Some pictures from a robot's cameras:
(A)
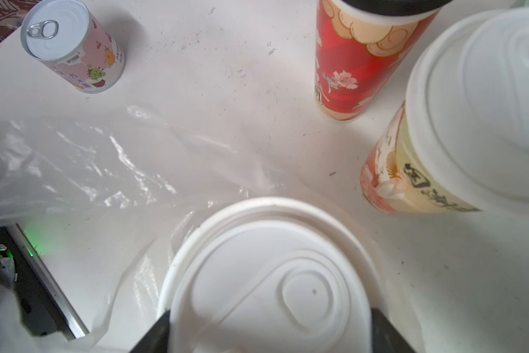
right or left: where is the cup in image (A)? right
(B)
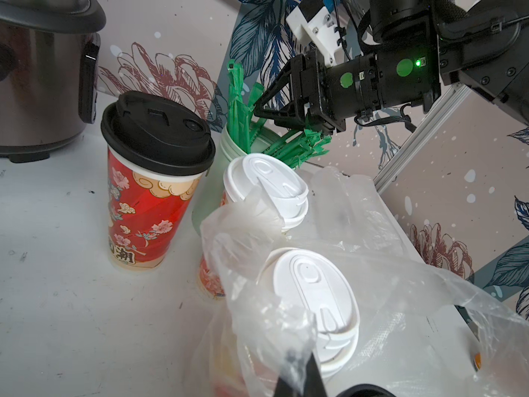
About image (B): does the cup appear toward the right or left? left
